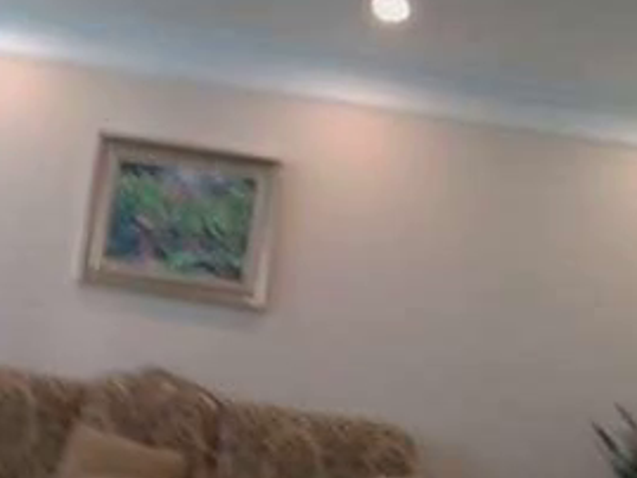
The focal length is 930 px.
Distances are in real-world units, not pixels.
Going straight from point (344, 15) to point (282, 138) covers 0.568 m.
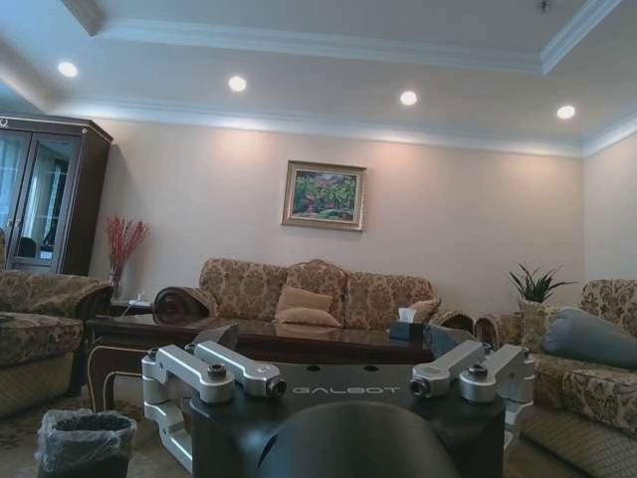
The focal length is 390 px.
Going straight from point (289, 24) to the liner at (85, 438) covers 2.872 m.
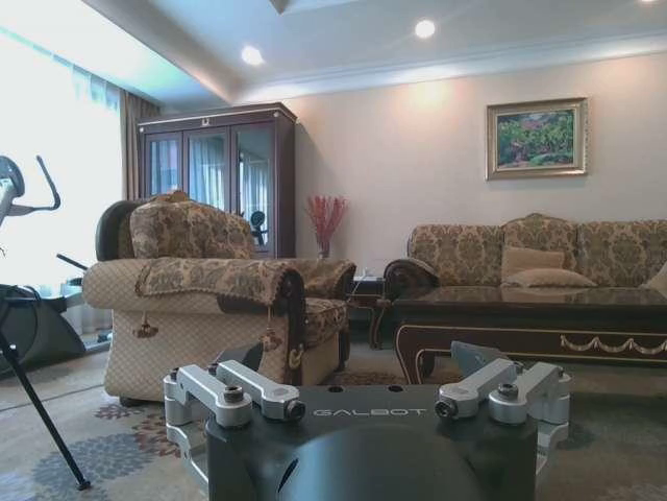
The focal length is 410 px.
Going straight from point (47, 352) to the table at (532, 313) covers 2.727 m.
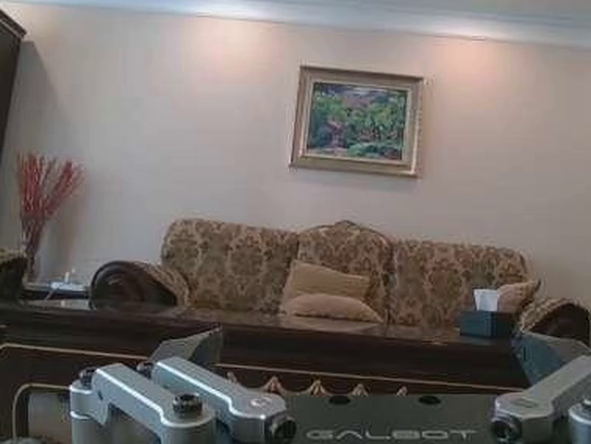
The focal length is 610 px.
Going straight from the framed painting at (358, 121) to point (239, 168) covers 0.799 m.
